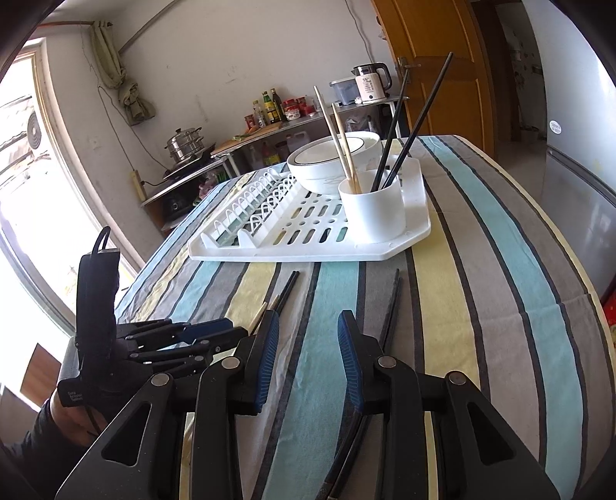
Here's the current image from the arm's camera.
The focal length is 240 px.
How much farther away does the steamer pot @ (184, 144) sit than the white utensil cup @ (374, 210) in meters? Answer in JSON.
Answer: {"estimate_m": 1.055}
Depth estimate for the surface at (206, 135), please. Give it in meters. Answer in JSON.
Answer: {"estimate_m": 1.537}
Which is the more distant of the white dish rack @ (308, 246) and the surface at (462, 112)? Answer in JSON.
Answer: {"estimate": "surface at (462, 112)"}
Which of the surface at (132, 356) and the surface at (226, 188) is at the front, depth-wise? Answer in JSON.
Answer: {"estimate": "surface at (132, 356)"}
whats closer to the camera the surface at (469, 156) or the surface at (269, 108)
Answer in JSON.
Answer: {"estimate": "surface at (469, 156)"}
Using depth, how far is the steamer pot @ (184, 144) from the white dish rack @ (308, 246) in meters? Answer in JSON.
Answer: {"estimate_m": 1.473}
Can you estimate how far the surface at (206, 135) is from the white utensil cup @ (374, 210) in meters? Answer in JSON.
Answer: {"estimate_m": 1.793}
Based on this photo, what's the distance between the surface at (269, 108) and the surface at (226, 188) in meters? Answer in JSON.
Answer: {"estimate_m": 1.137}
